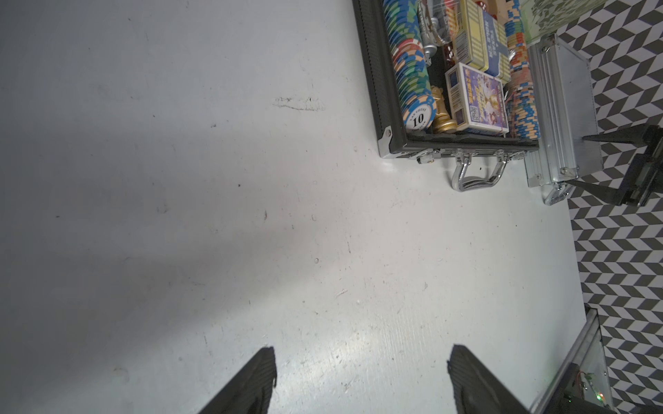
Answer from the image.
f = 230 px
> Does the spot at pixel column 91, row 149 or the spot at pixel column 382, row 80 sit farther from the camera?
The spot at pixel column 382, row 80
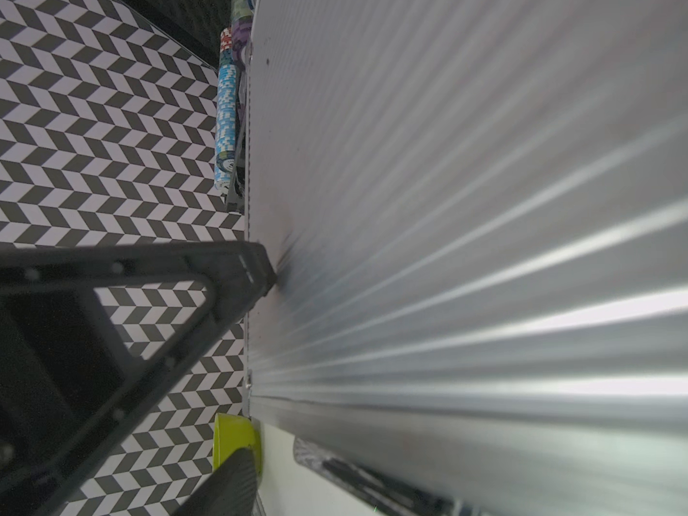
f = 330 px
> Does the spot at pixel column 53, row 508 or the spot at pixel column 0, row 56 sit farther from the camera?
The spot at pixel column 0, row 56
